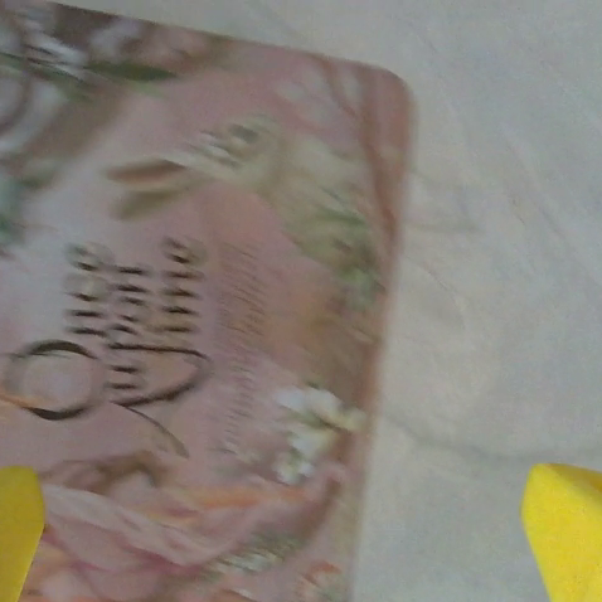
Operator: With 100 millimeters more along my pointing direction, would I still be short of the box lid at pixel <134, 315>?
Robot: No.
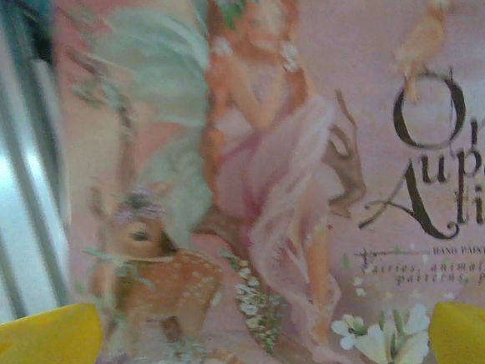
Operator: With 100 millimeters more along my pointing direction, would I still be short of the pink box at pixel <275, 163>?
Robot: No.
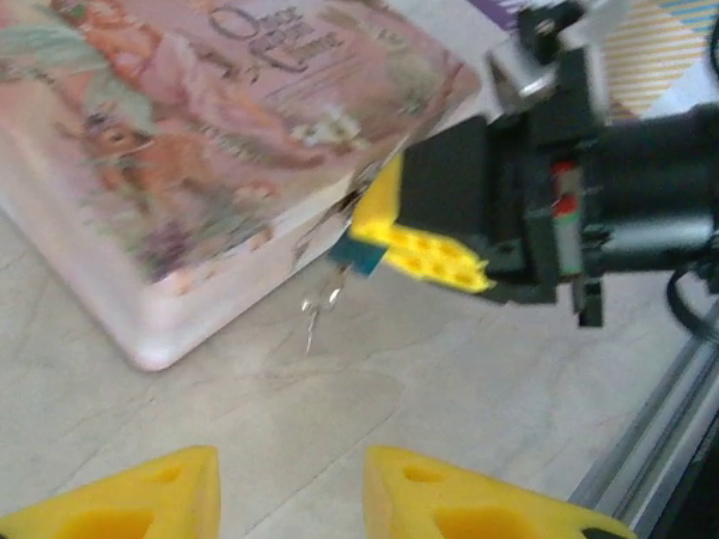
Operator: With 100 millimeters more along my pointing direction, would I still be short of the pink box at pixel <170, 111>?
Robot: Yes.
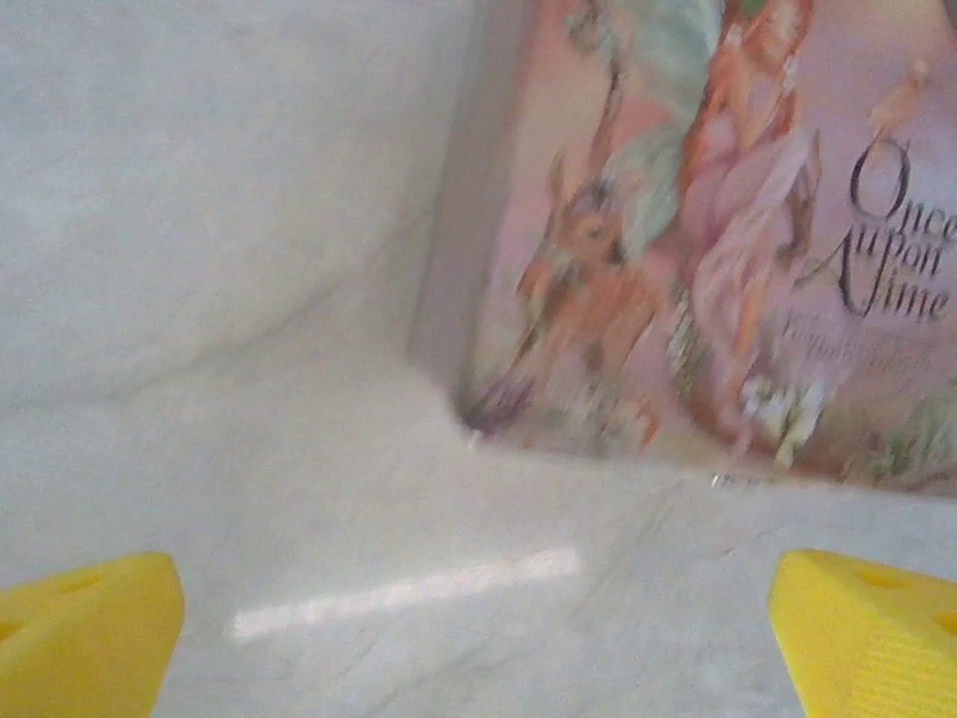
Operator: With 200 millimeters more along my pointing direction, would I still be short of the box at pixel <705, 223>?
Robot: No.
